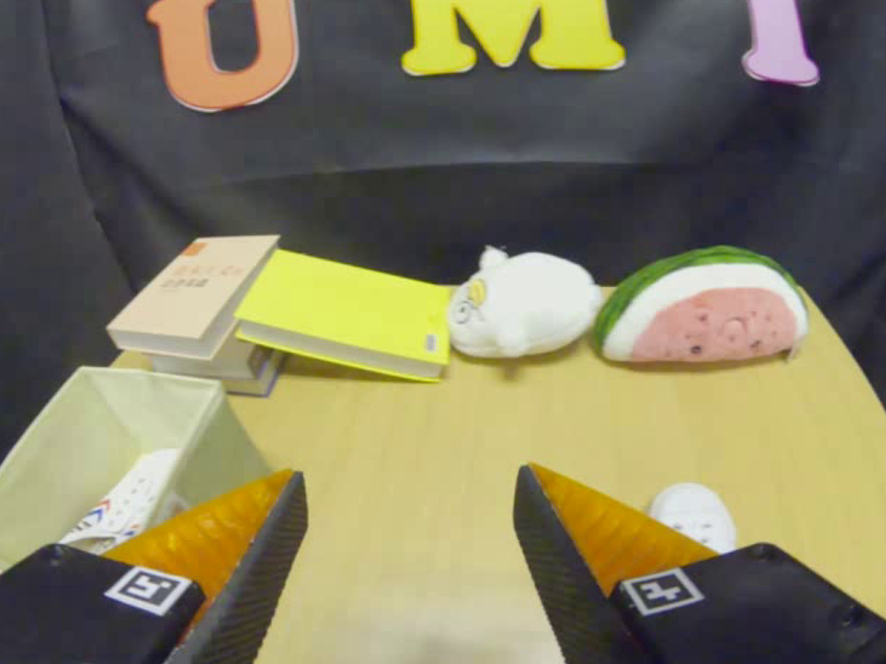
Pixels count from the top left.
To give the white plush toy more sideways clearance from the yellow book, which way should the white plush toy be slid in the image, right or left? right
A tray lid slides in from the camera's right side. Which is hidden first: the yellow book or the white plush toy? the white plush toy
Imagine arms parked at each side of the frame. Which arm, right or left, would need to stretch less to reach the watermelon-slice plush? right
